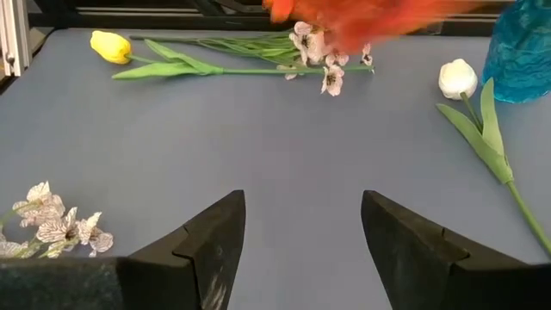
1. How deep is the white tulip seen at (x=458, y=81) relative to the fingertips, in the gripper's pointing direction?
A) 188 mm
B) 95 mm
A
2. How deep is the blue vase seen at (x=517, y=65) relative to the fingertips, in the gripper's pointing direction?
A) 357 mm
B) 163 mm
B
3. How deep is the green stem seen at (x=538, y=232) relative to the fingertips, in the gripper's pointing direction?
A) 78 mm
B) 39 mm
A
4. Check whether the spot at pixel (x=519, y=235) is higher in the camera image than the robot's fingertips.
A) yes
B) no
B
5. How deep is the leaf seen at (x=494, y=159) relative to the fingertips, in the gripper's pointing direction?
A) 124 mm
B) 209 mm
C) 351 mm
A
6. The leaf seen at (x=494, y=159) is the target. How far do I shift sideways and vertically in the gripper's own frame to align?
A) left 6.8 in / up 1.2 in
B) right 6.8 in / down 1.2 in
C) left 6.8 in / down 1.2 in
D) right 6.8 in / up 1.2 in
B
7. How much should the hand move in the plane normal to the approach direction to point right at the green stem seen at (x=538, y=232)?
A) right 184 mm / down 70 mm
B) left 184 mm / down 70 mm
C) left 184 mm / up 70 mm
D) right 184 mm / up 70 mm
A
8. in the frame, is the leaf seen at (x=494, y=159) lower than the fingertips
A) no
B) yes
A
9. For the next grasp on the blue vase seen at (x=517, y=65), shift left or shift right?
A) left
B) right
B
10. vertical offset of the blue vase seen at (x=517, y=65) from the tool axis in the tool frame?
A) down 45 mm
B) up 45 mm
B
